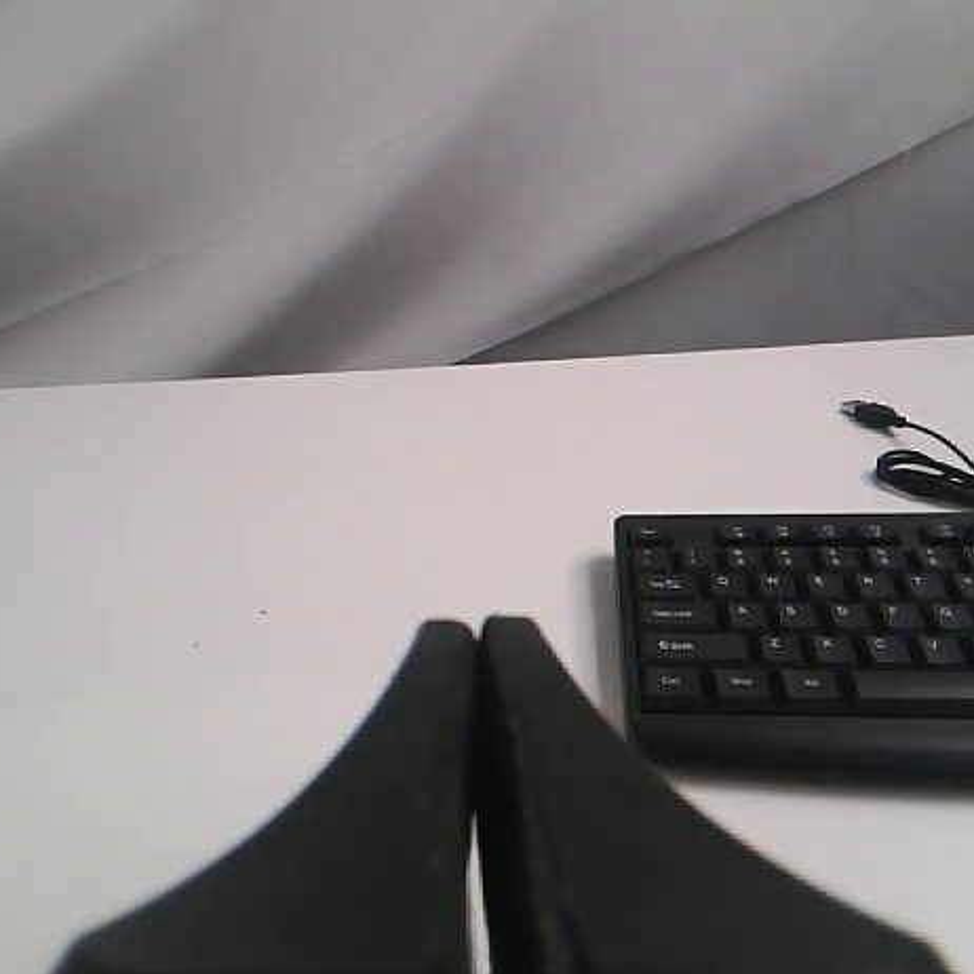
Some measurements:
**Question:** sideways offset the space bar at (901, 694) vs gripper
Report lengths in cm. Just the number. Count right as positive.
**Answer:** 14

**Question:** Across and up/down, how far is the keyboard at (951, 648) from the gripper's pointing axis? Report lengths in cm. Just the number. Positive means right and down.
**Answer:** [17, 12]

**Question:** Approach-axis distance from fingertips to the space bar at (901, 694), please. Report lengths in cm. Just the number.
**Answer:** 20

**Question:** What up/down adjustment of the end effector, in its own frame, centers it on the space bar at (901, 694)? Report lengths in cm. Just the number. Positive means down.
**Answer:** 13

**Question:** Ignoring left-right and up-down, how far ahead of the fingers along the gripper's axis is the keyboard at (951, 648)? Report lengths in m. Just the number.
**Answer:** 0.22

